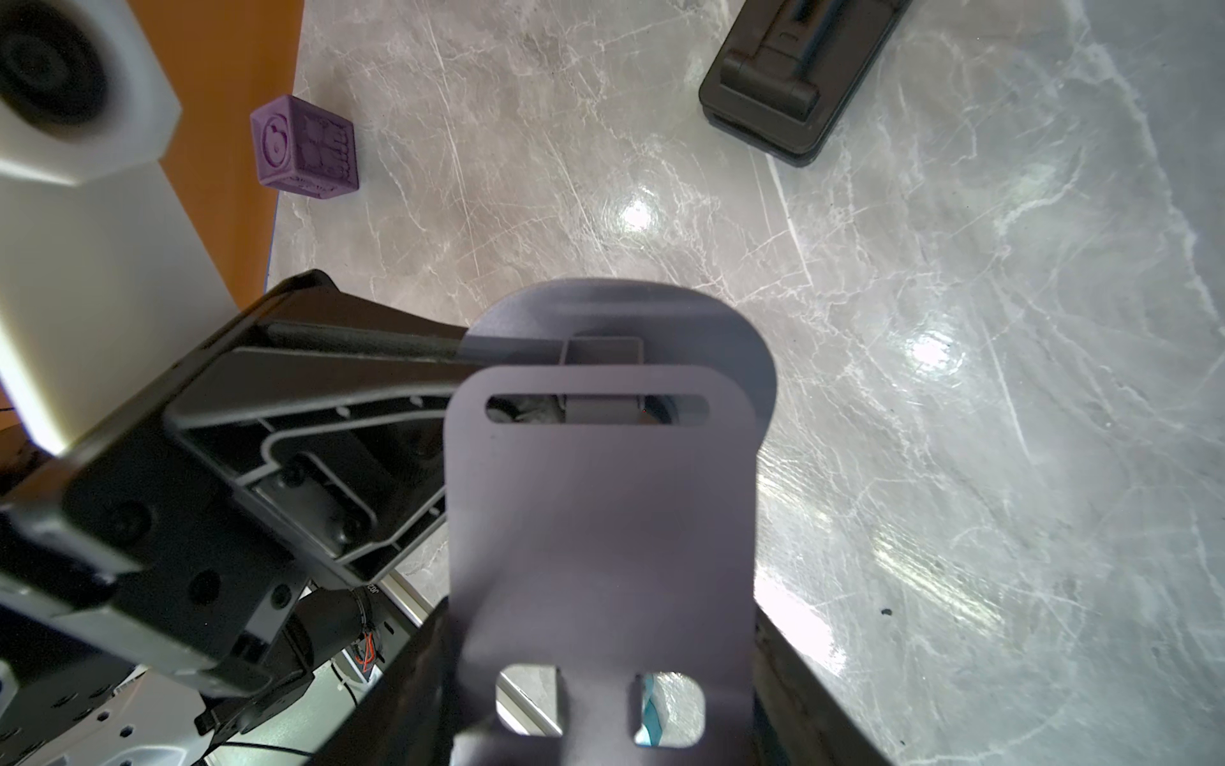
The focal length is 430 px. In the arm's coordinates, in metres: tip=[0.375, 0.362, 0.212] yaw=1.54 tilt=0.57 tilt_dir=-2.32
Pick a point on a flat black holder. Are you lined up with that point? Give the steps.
Flat black holder: pixel (795, 73)
Where the gripper would land: (601, 618)
Offset right in the image ≈ 0.027 m
Offset up in the image ≈ 0.174 m
Image right, in the arm's axes = (cos(yaw), sin(yaw)) = (cos(1.54), sin(1.54)) = (0.031, 1.000)
Image up, in the arm's axes = (-sin(yaw), cos(yaw)) = (-1.000, 0.031)
Move = offset right × image right + offset up × image up = 0.027 × (0.031, 1.000) + 0.174 × (-1.000, 0.031) = (-0.173, 0.032) m
New position = tip + move = (0.375, 0.362) + (-0.173, 0.032) = (0.202, 0.394) m
Length of the move = √((-0.173)² + 0.032²) = 0.176 m
Lined up (within 0.02 m)? 0.176 ≥ 0.02, so no
